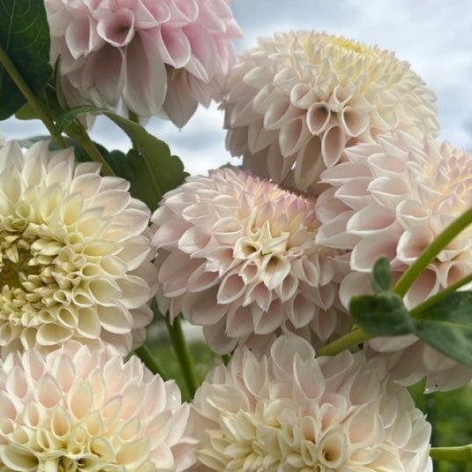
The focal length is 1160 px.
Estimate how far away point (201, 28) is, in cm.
51.8
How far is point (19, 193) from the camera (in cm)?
47.2
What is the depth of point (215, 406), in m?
0.452
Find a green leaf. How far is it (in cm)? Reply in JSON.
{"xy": [140, 159], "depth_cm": 53.1}
